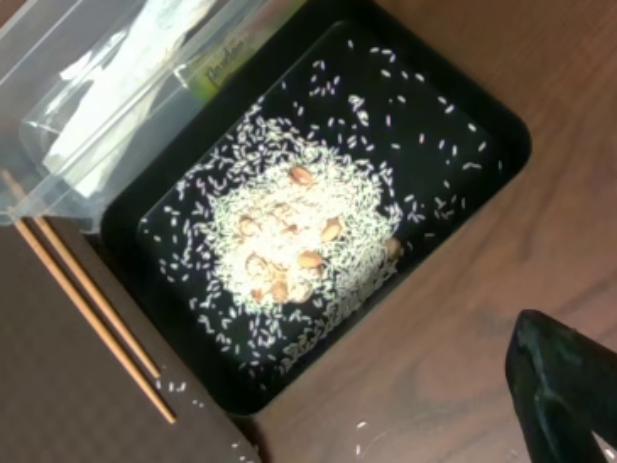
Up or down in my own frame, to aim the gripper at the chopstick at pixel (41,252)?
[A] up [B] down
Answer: B
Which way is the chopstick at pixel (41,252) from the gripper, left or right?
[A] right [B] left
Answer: B
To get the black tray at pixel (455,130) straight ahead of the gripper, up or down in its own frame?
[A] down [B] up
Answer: A
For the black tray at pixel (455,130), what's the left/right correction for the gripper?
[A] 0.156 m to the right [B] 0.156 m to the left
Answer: A
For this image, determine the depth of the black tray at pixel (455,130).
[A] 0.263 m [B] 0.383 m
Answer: B
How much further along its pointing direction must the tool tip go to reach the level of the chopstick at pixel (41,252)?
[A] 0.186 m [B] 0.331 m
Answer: B
